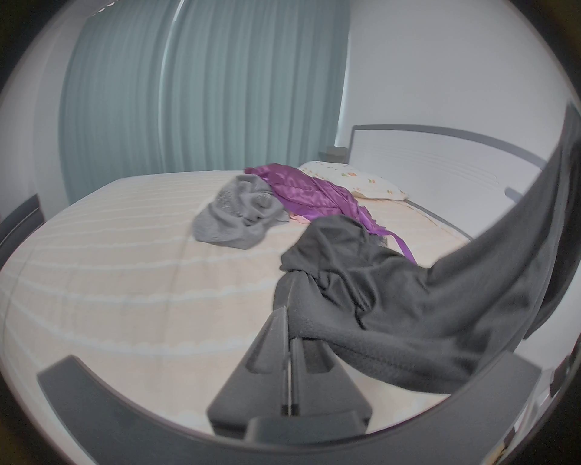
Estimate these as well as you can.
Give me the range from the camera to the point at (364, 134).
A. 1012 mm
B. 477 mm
A
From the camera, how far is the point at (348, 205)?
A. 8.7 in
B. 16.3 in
B
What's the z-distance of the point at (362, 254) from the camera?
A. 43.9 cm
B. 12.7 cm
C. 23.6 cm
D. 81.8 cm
C
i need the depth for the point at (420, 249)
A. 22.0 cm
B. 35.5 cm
B
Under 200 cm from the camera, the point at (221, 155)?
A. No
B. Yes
B
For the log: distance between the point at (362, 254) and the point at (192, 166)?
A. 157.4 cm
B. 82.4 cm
A
